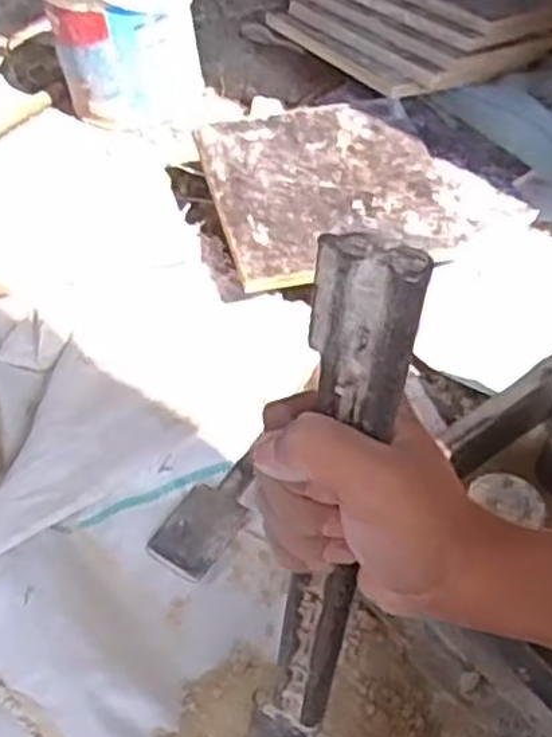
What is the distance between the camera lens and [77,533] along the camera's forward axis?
2.393 ft

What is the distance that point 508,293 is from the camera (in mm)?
877

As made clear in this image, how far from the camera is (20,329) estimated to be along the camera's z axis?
850mm

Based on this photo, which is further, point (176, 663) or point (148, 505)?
point (148, 505)

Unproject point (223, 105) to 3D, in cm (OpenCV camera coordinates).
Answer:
(-6.6, -33.1, 109.2)

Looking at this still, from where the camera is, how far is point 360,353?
0.948 ft

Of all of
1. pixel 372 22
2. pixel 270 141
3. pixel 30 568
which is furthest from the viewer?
pixel 372 22

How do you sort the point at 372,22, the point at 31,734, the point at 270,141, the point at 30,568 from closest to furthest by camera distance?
1. the point at 31,734
2. the point at 30,568
3. the point at 270,141
4. the point at 372,22

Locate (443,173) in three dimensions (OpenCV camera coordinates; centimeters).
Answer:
(18.2, -21.1, 93.7)

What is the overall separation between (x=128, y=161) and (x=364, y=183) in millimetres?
301

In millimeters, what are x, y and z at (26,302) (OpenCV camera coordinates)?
(-265, -69, 905)

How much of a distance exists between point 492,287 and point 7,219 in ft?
1.748

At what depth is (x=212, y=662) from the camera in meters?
0.660

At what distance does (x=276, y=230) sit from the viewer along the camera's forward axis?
2.814 feet

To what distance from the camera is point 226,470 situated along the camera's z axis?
29.87 inches

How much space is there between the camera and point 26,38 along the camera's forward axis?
116.7cm

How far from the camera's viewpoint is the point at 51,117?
3.535 feet

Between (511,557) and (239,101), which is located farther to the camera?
(239,101)

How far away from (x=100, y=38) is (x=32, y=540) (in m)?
0.581

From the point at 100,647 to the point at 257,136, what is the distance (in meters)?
0.560

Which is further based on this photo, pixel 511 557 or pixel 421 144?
pixel 421 144

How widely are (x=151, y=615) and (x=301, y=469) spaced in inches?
16.81

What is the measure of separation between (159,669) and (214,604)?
0.067 metres
